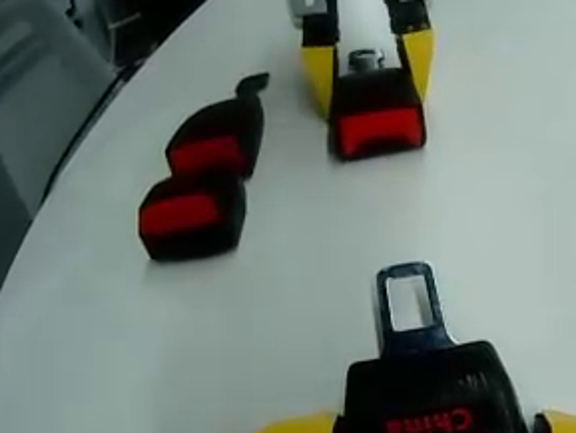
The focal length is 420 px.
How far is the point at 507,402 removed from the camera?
0.095m

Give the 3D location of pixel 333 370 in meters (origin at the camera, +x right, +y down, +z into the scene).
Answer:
(0.015, 0.057, 0.149)

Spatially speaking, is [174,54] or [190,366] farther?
[174,54]

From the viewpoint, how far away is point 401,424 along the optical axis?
9.9 centimetres

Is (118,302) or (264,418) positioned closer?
(264,418)

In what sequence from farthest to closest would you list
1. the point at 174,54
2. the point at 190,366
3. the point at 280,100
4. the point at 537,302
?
the point at 174,54
the point at 280,100
the point at 190,366
the point at 537,302

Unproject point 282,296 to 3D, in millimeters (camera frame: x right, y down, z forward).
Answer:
(-3, 34, 184)

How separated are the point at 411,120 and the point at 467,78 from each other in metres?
0.103

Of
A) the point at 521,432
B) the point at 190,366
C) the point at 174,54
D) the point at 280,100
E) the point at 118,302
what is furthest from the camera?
the point at 174,54

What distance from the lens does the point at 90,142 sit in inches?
15.67

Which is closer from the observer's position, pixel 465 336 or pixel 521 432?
pixel 521 432

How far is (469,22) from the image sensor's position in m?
0.356

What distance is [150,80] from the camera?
0.484m

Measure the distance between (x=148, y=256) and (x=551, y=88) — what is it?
0.279 m

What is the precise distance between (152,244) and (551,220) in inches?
7.58

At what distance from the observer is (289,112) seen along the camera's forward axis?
30.8cm

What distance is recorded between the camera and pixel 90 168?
1.146 feet

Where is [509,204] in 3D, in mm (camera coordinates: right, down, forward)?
(104, -7, 181)

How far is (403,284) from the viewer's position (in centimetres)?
16.1

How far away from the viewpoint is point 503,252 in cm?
16.3

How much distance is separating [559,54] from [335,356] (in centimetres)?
29.4

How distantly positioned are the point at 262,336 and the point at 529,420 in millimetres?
108

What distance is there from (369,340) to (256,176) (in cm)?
13.5
